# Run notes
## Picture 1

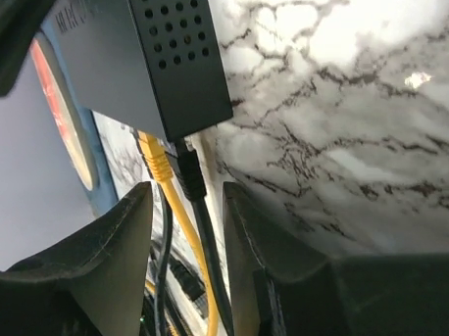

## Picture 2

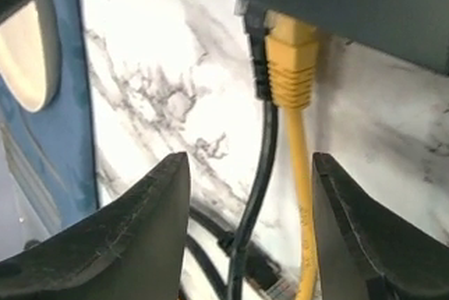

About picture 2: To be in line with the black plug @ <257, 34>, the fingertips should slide 0.2cm to the right.
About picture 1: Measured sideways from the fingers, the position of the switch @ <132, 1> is 1.3cm to the left.
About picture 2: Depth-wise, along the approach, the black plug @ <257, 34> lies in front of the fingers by 3.7cm.
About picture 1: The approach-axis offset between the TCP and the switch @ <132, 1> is 1.9cm.
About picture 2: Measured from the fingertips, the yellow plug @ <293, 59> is 3.2cm away.
